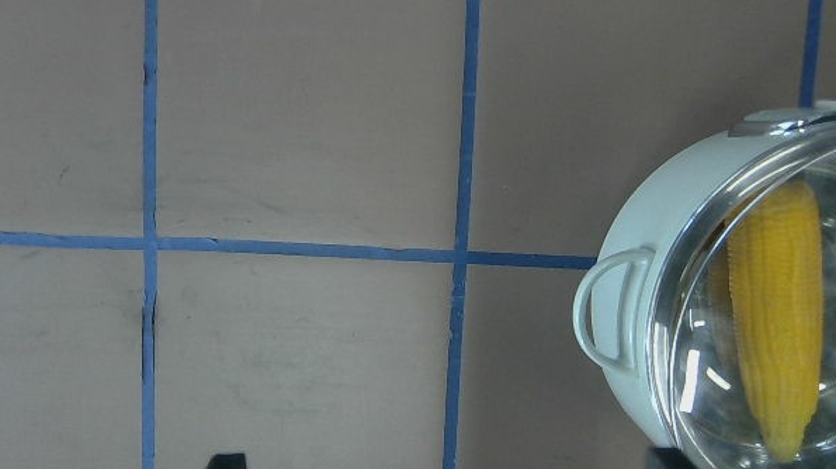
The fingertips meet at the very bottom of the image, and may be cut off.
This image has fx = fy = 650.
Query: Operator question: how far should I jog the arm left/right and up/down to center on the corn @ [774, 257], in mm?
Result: 216 right; 19 up
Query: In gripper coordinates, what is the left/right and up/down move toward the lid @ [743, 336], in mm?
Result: 211 right; 34 down
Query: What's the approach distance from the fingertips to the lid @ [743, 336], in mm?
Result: 246
